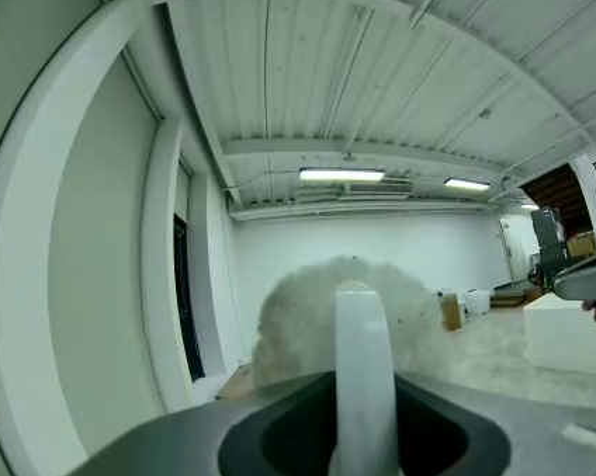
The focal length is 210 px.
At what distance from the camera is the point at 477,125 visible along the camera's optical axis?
2.002 meters

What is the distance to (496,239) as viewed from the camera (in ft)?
13.061

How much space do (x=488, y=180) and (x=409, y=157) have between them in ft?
7.256

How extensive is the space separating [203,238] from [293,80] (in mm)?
1675

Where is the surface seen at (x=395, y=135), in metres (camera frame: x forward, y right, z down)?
(2.385, 1.146, -1.329)

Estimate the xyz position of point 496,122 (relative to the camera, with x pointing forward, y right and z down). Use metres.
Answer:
(1.870, 2.415, -1.644)

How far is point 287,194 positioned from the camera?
3.683 meters

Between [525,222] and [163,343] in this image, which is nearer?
[163,343]

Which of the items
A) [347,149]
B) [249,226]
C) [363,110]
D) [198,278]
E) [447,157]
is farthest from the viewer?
[249,226]

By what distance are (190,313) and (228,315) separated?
0.503 meters

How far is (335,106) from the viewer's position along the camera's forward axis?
2.005m

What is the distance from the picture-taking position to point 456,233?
153.77 inches

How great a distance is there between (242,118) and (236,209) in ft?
5.049

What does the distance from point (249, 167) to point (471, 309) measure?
473.4 centimetres

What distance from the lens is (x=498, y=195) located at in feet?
10.873

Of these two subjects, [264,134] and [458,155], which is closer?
[264,134]

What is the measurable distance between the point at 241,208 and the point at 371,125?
7.372ft

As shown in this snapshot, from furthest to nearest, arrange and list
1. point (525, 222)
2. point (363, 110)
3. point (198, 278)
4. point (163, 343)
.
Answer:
point (525, 222) > point (198, 278) > point (363, 110) > point (163, 343)

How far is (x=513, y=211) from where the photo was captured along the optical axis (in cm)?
410.4

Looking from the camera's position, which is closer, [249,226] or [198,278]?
[198,278]

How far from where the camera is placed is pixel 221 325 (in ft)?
6.742

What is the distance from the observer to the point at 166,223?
135.8 centimetres

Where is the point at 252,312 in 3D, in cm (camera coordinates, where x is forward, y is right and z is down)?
(320.8, -73.2, 112.0)
